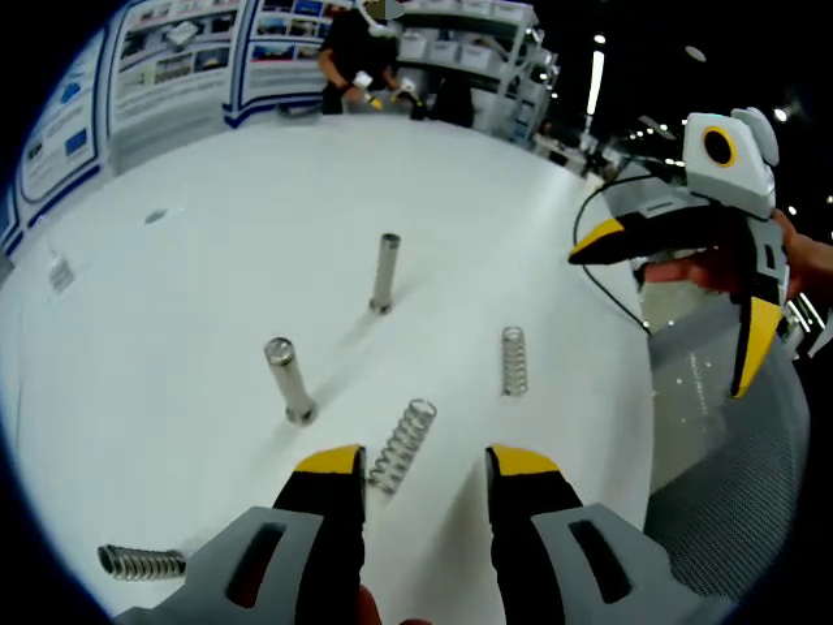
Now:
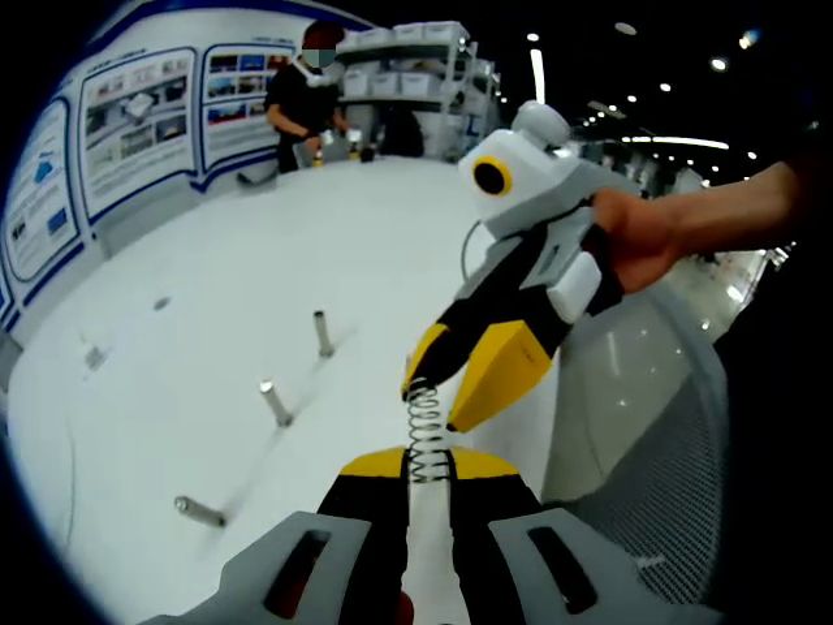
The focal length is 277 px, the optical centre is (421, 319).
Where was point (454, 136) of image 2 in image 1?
[506, 117]
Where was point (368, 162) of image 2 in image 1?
[419, 121]
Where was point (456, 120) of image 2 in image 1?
[509, 102]
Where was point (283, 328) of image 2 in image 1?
[314, 261]
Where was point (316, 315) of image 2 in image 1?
[386, 242]
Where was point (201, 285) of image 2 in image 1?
[211, 200]
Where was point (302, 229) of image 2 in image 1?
[348, 160]
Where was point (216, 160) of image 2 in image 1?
[254, 98]
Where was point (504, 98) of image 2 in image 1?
[555, 93]
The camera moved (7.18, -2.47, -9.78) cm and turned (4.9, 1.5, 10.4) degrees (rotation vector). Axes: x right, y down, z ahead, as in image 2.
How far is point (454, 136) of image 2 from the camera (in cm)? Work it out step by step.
In image 1: (506, 117)
Lens distortion: too large to triangulate
Depth by eye ≈ 238.9 cm
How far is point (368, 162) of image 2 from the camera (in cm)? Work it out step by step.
In image 1: (419, 121)
Lens distortion: too large to triangulate
Depth by eye ≈ 133.0 cm
